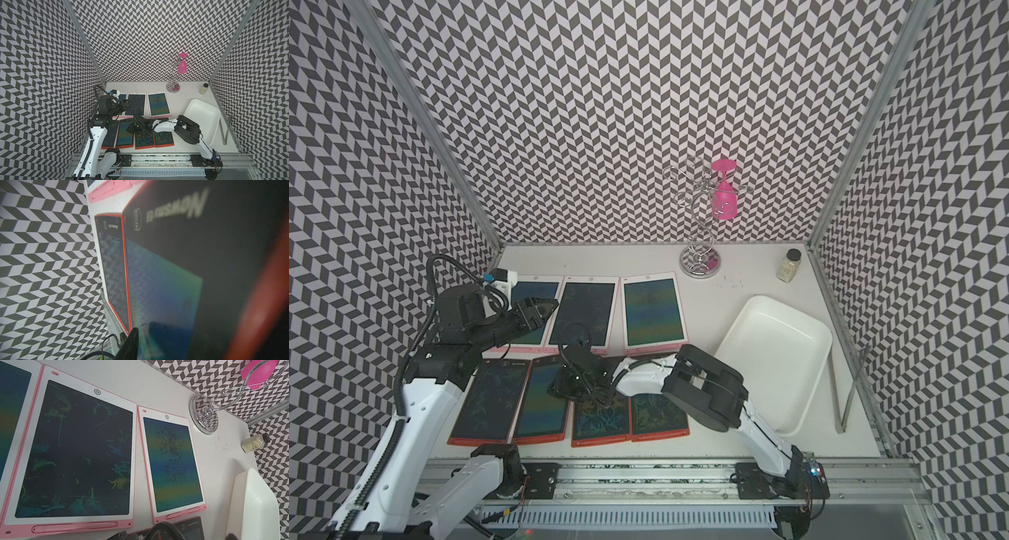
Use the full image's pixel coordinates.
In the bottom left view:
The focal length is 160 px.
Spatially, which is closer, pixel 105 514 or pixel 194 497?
pixel 105 514

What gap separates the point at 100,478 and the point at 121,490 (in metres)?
0.05

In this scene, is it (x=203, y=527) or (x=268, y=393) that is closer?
(x=203, y=527)

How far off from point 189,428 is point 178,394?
0.12 meters

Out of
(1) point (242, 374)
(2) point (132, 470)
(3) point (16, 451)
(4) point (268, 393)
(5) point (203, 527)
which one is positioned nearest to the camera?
(3) point (16, 451)

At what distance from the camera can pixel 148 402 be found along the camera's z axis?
1.566 feet

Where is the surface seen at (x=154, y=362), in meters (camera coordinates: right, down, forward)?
(0.042, -0.274, 0.545)

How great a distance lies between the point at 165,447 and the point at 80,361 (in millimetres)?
279

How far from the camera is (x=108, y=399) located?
40.8 cm

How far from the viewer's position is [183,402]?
568mm

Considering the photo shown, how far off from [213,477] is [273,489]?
461mm

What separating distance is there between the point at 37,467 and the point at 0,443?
0.189ft

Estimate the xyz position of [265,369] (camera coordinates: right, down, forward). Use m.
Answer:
(0.386, -0.241, 0.458)

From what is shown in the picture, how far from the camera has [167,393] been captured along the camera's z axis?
1.751 ft

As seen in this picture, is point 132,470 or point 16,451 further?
point 132,470

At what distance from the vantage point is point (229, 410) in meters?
0.77

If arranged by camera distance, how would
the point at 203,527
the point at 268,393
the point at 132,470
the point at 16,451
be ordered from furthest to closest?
the point at 268,393 > the point at 203,527 > the point at 132,470 > the point at 16,451

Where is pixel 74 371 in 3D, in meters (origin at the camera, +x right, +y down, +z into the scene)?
(-0.147, -0.159, 0.387)

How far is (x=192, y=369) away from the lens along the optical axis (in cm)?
57.0

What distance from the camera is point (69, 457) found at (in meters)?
0.33

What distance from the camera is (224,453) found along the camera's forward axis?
24.10 inches

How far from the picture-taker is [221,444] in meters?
0.62

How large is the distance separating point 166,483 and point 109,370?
311 mm
